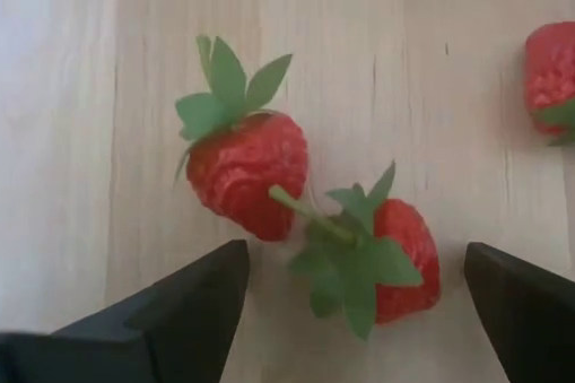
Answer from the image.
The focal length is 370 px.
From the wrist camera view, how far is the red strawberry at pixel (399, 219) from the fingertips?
Roughly 27 millimetres
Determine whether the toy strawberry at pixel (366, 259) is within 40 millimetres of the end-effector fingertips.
Yes
